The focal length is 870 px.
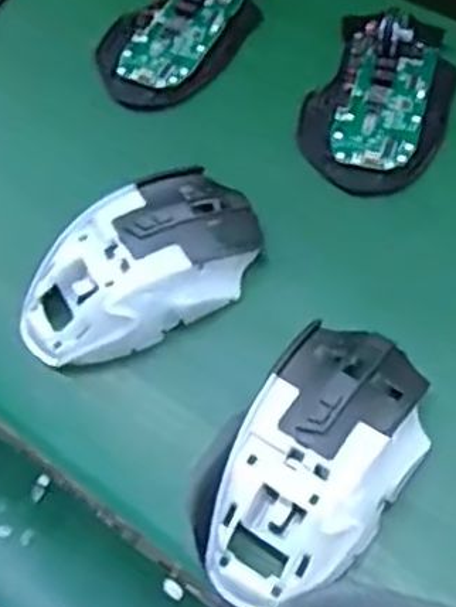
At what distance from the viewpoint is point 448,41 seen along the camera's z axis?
1.519 feet

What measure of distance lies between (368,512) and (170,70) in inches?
10.32

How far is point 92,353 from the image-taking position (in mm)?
395

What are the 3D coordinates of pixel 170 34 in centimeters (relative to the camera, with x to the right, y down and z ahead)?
(-3.3, -15.3, 48.5)

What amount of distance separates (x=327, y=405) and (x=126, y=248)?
115 millimetres

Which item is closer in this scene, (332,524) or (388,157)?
(332,524)

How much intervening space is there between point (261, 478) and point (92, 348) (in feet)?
0.33

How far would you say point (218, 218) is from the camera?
0.41m

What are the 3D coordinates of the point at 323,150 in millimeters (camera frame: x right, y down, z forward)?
(49, -79, 441)

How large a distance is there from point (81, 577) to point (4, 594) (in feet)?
0.10

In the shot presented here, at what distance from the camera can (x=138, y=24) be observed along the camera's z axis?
49.3cm

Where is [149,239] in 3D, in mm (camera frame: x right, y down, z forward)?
(-35, -29, 389)

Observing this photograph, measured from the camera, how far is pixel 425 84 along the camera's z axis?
0.45 m

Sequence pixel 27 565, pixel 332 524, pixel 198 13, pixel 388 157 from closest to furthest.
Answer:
pixel 332 524 < pixel 27 565 < pixel 388 157 < pixel 198 13

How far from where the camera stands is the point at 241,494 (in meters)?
0.34

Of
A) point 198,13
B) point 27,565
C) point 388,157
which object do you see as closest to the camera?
point 27,565

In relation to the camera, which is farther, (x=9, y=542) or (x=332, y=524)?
(x=9, y=542)

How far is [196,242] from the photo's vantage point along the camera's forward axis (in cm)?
39.4

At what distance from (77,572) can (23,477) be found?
4.7 cm

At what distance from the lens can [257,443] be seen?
34.3cm

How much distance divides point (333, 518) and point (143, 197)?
0.17 m

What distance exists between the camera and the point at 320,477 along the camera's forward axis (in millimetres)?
335

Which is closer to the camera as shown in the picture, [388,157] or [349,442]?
[349,442]
